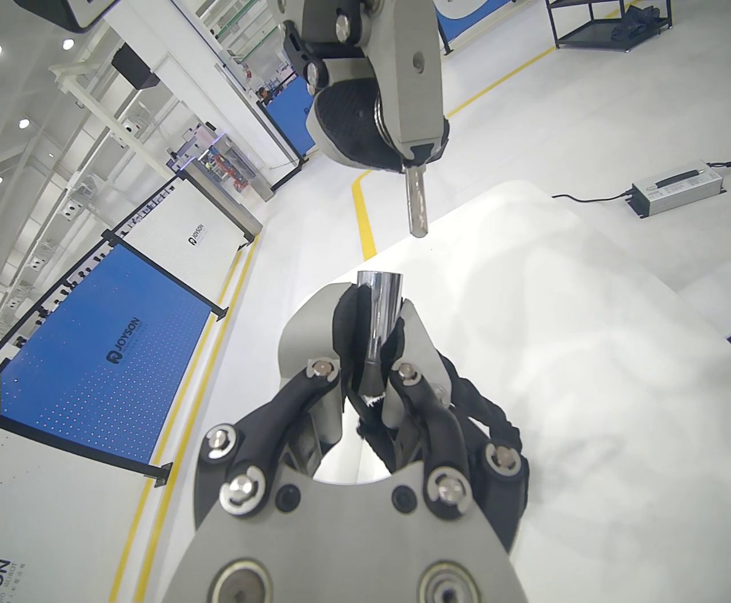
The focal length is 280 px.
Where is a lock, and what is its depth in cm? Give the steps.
Position in the image: (380, 305)
Edges: (379, 271), (379, 395)
Span in pixels = 395 − 271 = 124 px
Real span ≈ 4.7 cm
Distance from the camera = focal length × real span / span in pixels = 280 × 4.7 / 124 = 10.6 cm
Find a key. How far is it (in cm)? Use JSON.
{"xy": [417, 200], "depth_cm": 10.8}
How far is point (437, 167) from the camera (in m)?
2.081
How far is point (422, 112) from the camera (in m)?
0.099
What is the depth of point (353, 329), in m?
0.105
